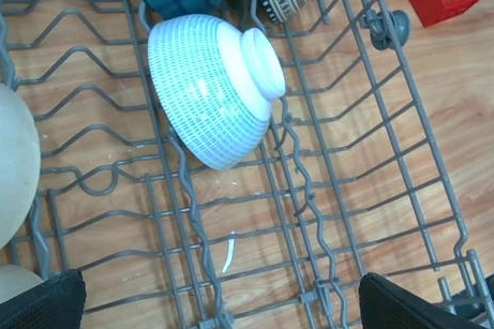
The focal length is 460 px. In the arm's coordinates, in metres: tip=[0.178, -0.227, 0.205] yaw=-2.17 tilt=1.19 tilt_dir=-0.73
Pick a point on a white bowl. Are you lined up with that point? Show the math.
White bowl: at (218, 77)
Going straight down, the gripper lands at: (132, 325)
Offset right in the image ≈ 0.027 m
Offset up in the image ≈ 0.143 m
Image right, in the arm's axes = (cos(yaw), sin(yaw)) = (cos(-2.17), sin(-2.17)) = (-0.564, -0.826)
Image up, in the arm's axes = (-sin(yaw), cos(yaw)) = (0.826, -0.564)
Move = offset right × image right + offset up × image up = 0.027 × (-0.564, -0.826) + 0.143 × (0.826, -0.564) = (0.103, -0.103) m
Goal = tip + move = (0.178, -0.227) + (0.103, -0.103) = (0.281, -0.330) m
Length of the move = √(0.103² + (-0.103)²) = 0.146 m
Lined up (within 0.02 m)? 0.146 ≥ 0.02, so no
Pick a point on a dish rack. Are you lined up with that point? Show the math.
Dish rack: at (344, 177)
Going straight down, the gripper lands at: (132, 325)
Offset right in the image ≈ 0.175 m
Offset up in the image ≈ 0.137 m
Image right, in the arm's axes = (cos(yaw), sin(yaw)) = (cos(-2.17), sin(-2.17)) = (-0.564, -0.826)
Image up, in the arm's axes = (-sin(yaw), cos(yaw)) = (0.826, -0.564)
Move = offset right × image right + offset up × image up = 0.175 × (-0.564, -0.826) + 0.137 × (0.826, -0.564) = (0.014, -0.222) m
Goal = tip + move = (0.178, -0.227) + (0.014, -0.222) = (0.192, -0.449) m
Length of the move = √(0.014² + (-0.222)²) = 0.222 m
Lined up (within 0.02 m)? 0.222 ≥ 0.02, so no
